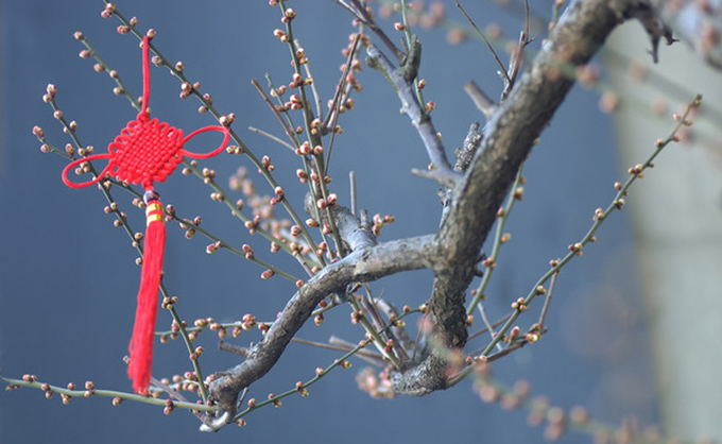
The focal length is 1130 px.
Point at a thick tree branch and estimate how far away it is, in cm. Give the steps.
Location: (306, 305)
Edge pixels: (204, 428), (429, 235)
Size in the image = √((429 - 204)² + (428 - 235)²) = 296 px
Physical size ≈ 17.5 cm
Depth = focal length × physical size / size in the image = 1130 × 17.5 / 296 = 66.8 cm
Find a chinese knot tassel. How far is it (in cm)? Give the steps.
Location: (147, 295)
Edge pixels: (138, 391), (155, 193)
Size in the image = √((155 - 138)² + (391 - 193)²) = 199 px
Physical size ≈ 11.5 cm
Depth = focal length × physical size / size in the image = 1130 × 11.5 / 199 = 65.3 cm
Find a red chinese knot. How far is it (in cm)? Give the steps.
Location: (144, 168)
Edge pixels: (141, 391), (148, 37)
Size in the image = √((148 - 141)² + (391 - 37)²) = 354 px
Physical size ≈ 21.6 cm
Depth = focal length × physical size / size in the image = 1130 × 21.6 / 354 = 68.9 cm
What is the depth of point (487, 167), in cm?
57.4
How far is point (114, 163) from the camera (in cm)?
69.6
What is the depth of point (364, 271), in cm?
64.0
